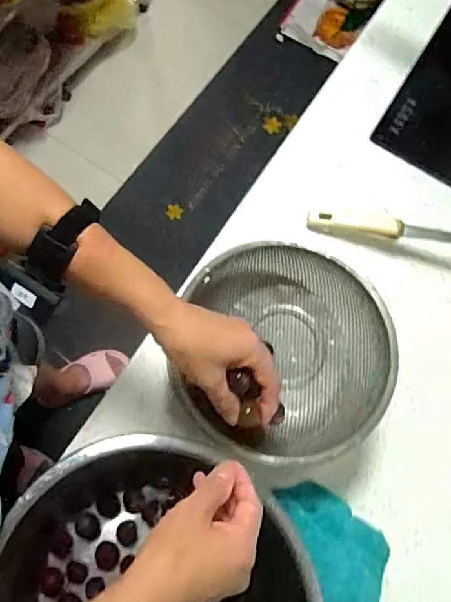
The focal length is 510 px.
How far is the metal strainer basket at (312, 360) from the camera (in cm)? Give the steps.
Opposite edges: (174, 385), (395, 385)
Physical size ~ 23.5 cm
Apparent size = 395 - 174 = 221 px
Distance from the camera = focal length * physical size / apparent size = 510 * 23.5 / 221 = 54.2 cm
